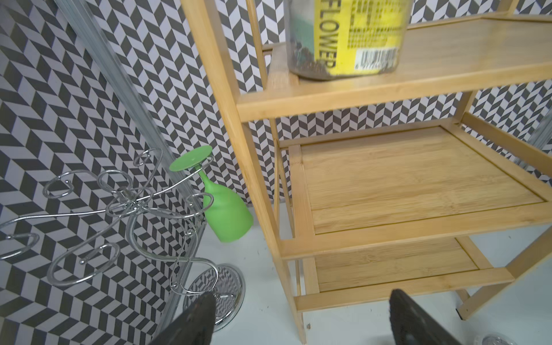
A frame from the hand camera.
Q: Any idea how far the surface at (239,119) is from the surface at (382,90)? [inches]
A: 3.2 in
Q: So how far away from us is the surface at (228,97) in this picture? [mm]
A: 100 mm
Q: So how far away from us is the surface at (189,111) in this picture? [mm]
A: 535 mm
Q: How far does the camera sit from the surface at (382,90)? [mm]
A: 108 mm
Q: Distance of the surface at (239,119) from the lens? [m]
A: 0.108 m
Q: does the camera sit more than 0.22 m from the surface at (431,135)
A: yes
